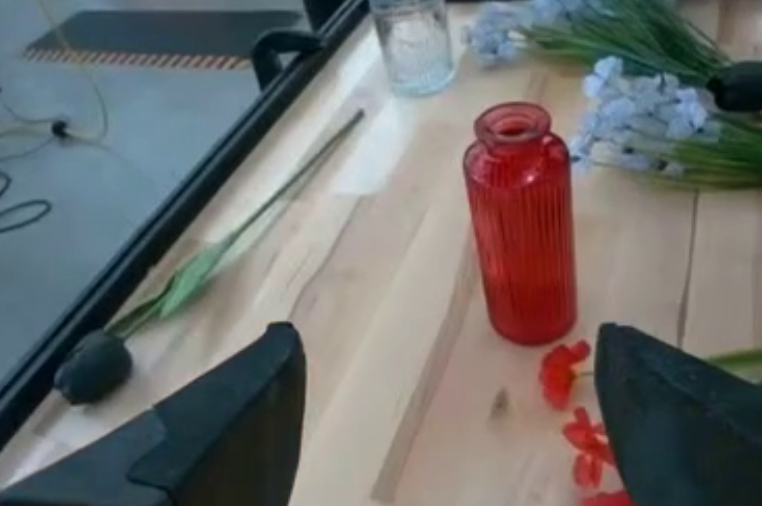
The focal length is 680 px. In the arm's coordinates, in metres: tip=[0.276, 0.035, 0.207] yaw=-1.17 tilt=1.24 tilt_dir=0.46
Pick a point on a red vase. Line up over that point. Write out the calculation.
Red vase: pixel (522, 225)
Where the gripper would land: below the picture
Gap right in the picture ≈ 0.029 m
Gap up in the picture ≈ 0.173 m
Picture right, in the arm's axes = (cos(yaw), sin(yaw)) = (cos(-1.17), sin(-1.17)) = (0.390, -0.921)
Picture up, in the arm's axes = (-sin(yaw), cos(yaw)) = (0.921, 0.390)
Move = gap right × picture right + gap up × picture up = 0.029 × (0.390, -0.921) + 0.173 × (0.921, 0.390) = (0.171, 0.041) m
Goal = tip + move = (0.276, 0.035) + (0.171, 0.041) = (0.447, 0.076) m
Distance to move = √(0.171² + 0.041²) = 0.176 m
Lined up to begin with (within 0.02 m)? 0.176 ≥ 0.02, so no
